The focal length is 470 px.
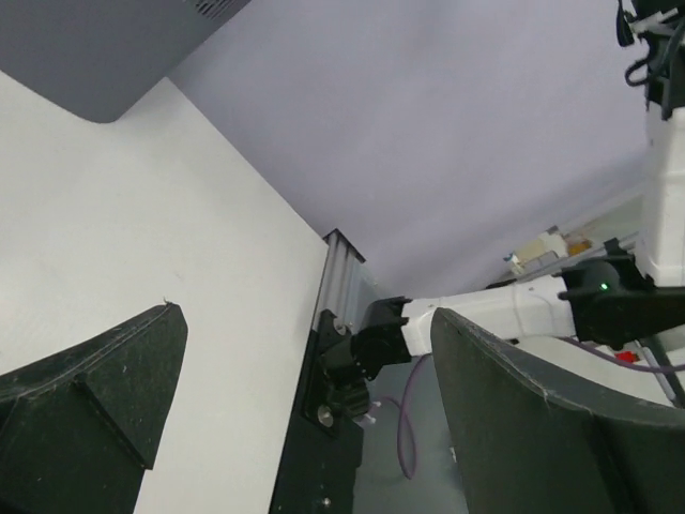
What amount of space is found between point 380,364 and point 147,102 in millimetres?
479

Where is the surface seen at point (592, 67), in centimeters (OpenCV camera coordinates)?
(37.3, -28.2, 71.0)

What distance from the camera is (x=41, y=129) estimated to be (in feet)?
1.541

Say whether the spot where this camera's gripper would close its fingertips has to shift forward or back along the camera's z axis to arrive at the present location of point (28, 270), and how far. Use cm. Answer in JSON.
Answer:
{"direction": "forward", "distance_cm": 24.5}

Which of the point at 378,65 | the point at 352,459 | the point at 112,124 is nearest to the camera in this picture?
the point at 112,124

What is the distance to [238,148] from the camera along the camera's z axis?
2.661 ft

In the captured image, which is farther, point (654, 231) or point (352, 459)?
point (352, 459)

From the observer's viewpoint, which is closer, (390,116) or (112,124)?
(112,124)

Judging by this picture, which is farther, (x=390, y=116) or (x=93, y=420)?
(x=390, y=116)

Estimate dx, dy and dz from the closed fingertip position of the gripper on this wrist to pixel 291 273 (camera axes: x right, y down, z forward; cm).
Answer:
(-6.8, 0.8, 57.4)

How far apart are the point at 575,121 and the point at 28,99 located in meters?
0.762

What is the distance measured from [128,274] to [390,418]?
481mm

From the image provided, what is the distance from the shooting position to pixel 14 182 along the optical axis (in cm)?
41.9

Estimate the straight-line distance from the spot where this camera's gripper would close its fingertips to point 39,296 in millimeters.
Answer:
350

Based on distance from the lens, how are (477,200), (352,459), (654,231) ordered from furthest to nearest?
(477,200) > (352,459) > (654,231)

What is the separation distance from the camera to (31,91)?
481mm

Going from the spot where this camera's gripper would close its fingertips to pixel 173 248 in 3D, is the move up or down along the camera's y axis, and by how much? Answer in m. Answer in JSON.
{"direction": "up", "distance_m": 0.028}

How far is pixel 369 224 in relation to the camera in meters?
0.893

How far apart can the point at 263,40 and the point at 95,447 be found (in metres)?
0.726

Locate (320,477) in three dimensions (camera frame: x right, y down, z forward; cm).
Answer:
(-2.7, 27.1, 56.7)

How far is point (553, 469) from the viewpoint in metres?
0.070

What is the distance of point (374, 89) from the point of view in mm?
744

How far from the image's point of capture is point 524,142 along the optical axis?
78.3 centimetres

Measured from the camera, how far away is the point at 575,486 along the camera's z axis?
0.065 m

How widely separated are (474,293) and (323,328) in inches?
9.41

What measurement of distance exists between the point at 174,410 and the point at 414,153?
56.4cm

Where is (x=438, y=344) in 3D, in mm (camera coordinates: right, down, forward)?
(29, 26, 140)
